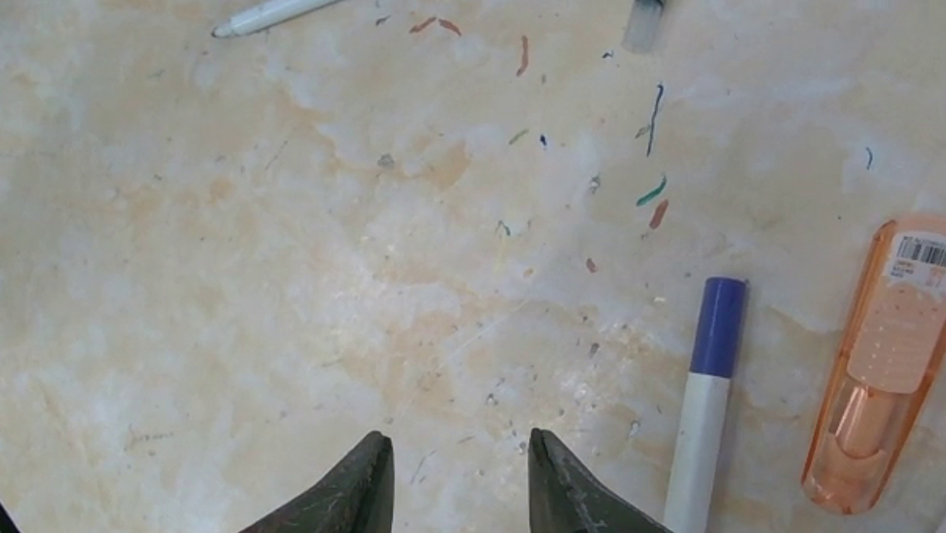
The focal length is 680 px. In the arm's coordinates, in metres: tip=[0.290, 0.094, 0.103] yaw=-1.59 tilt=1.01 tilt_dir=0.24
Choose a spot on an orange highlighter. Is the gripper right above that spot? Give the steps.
Orange highlighter: pixel (929, 251)
Where the gripper would land: (565, 435)
Error right in the picture ≈ 0.107 m
Error up in the picture ≈ 0.052 m
Picture right, in the arm's axes = (cos(yaw), sin(yaw)) = (cos(-1.59), sin(-1.59)) = (-0.019, -1.000)
Picture up, in the arm's axes = (-sin(yaw), cos(yaw)) = (1.000, -0.019)
Move = error right × picture right + error up × picture up = 0.107 × (-0.019, -1.000) + 0.052 × (1.000, -0.019) = (0.050, -0.108) m
Goal = tip + move = (0.290, 0.094) + (0.050, -0.108) = (0.340, -0.014) m
Length of the move = √(0.050² + (-0.108)²) = 0.119 m
Lined up (within 0.02 m)? 0.119 ≥ 0.02, so no
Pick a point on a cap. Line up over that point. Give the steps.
Cap: pixel (725, 290)
Where the gripper would land: (565, 435)
Error right in the picture ≈ 0.054 m
Error up in the picture ≈ 0.046 m
Picture right, in the arm's axes = (cos(yaw), sin(yaw)) = (cos(-1.59), sin(-1.59)) = (-0.019, -1.000)
Picture up, in the arm's axes = (-sin(yaw), cos(yaw)) = (1.000, -0.019)
Move = error right × picture right + error up × picture up = 0.054 × (-0.019, -1.000) + 0.046 × (1.000, -0.019) = (0.045, -0.055) m
Goal = tip + move = (0.290, 0.094) + (0.045, -0.055) = (0.335, 0.039) m
Length of the move = √(0.045² + (-0.055)²) = 0.071 m
Lined up before the move (within 0.02 m)? 0.071 ≥ 0.02, so no
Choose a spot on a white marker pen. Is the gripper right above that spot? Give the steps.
White marker pen: pixel (278, 5)
Where the gripper would land: (565, 435)
Error right in the picture ≈ -0.122 m
Error up in the picture ≈ 0.181 m
Picture right, in the arm's axes = (cos(yaw), sin(yaw)) = (cos(-1.59), sin(-1.59)) = (-0.019, -1.000)
Picture up, in the arm's axes = (-sin(yaw), cos(yaw)) = (1.000, -0.019)
Move = error right × picture right + error up × picture up = -0.122 × (-0.019, -1.000) + 0.181 × (1.000, -0.019) = (0.183, 0.119) m
Goal = tip + move = (0.290, 0.094) + (0.183, 0.119) = (0.473, 0.213) m
Length of the move = √(0.183² + 0.119²) = 0.218 m
Lined up (within 0.02 m)? 0.218 ≥ 0.02, so no
